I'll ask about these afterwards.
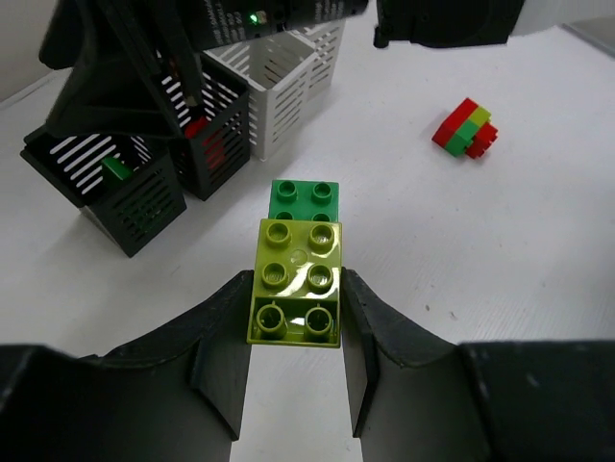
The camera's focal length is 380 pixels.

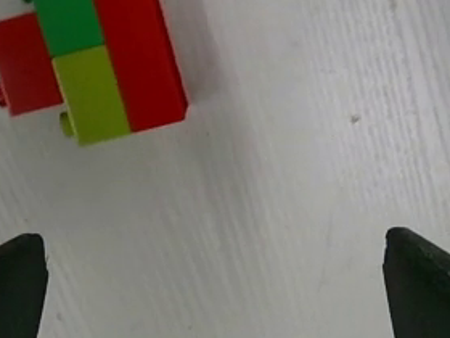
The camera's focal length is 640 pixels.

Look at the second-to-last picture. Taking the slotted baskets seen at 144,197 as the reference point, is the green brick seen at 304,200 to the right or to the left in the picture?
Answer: Right.
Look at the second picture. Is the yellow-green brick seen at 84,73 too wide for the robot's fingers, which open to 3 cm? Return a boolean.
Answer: False
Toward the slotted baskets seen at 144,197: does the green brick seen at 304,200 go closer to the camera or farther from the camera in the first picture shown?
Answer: Farther.
